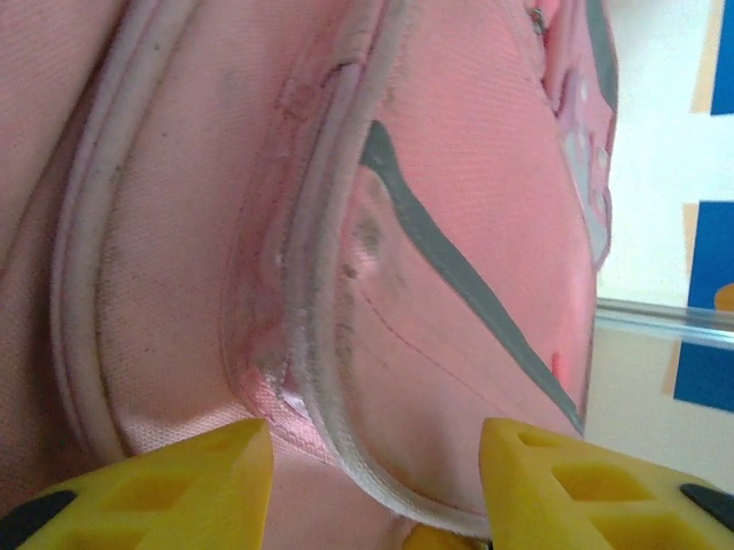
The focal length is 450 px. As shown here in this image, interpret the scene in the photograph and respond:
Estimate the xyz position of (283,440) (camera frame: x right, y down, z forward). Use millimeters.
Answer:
(-21, 41, 110)

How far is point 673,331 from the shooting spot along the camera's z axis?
28.15 inches

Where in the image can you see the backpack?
(459, 241)

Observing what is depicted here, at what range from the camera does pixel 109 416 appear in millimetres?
79

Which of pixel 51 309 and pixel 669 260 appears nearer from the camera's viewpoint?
pixel 51 309

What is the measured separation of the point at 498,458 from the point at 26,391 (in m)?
0.082

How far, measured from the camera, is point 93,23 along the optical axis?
0.075 m

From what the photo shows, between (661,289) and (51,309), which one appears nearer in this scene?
(51,309)

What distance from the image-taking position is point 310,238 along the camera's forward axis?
79 millimetres

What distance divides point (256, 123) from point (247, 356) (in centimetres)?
5.2

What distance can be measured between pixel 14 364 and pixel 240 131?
6.0cm

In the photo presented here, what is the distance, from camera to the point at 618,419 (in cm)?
68.8

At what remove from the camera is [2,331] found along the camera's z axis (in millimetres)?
70

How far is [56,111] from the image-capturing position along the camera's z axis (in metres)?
0.072

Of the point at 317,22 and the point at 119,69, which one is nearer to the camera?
the point at 119,69

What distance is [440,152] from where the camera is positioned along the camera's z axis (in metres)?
0.115

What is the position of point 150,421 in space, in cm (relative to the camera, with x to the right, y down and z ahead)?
(-4.2, 2.9, 8.6)

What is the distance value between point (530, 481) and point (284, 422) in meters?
0.058
